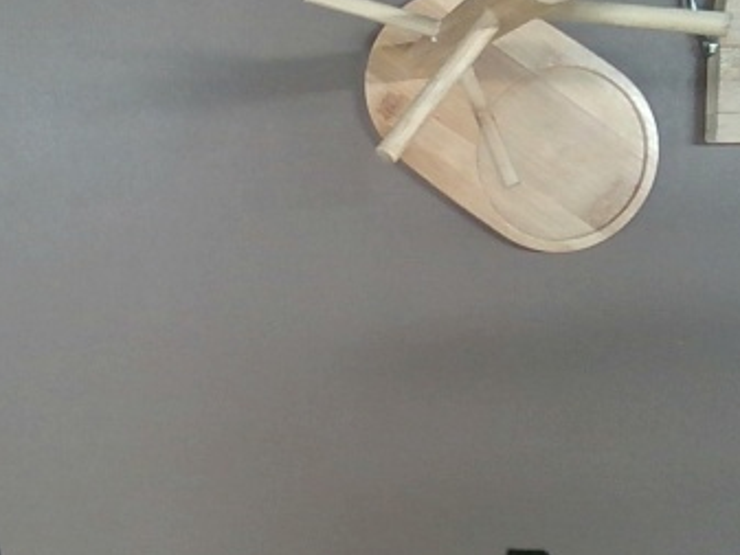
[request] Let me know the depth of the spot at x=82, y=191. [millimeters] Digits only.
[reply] 577
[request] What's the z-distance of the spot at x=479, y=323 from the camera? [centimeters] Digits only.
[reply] 62.0
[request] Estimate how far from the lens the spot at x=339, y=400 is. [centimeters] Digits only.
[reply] 61.6
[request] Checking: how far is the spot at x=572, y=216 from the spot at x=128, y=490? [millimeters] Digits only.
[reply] 373
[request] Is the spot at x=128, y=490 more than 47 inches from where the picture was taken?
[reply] No.
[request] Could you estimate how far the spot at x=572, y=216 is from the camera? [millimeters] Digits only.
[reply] 607
